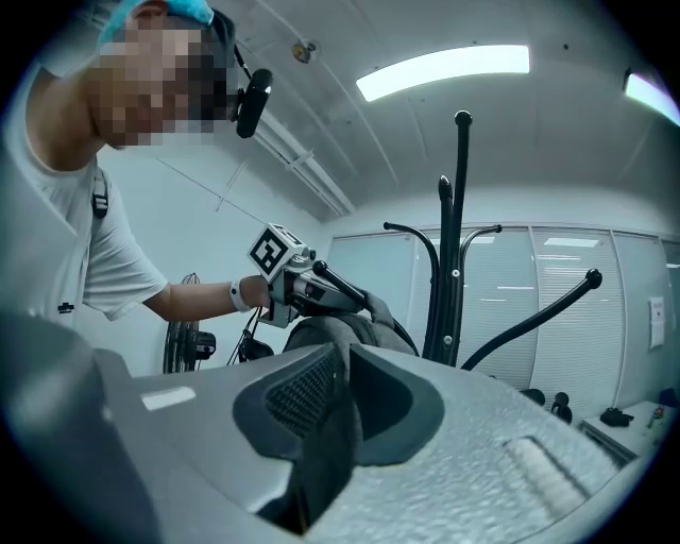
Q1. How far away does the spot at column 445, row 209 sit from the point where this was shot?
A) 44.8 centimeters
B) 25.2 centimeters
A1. B)

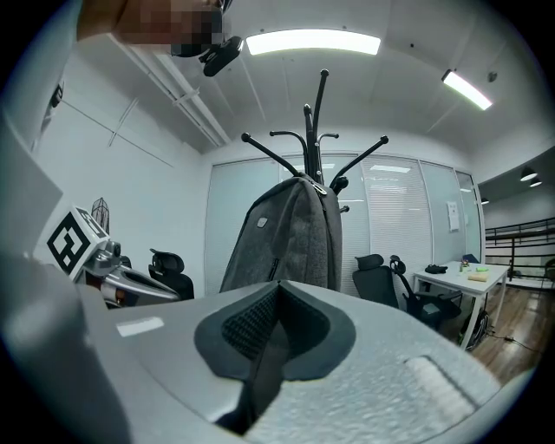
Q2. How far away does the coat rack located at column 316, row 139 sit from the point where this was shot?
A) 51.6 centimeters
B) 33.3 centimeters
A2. B)

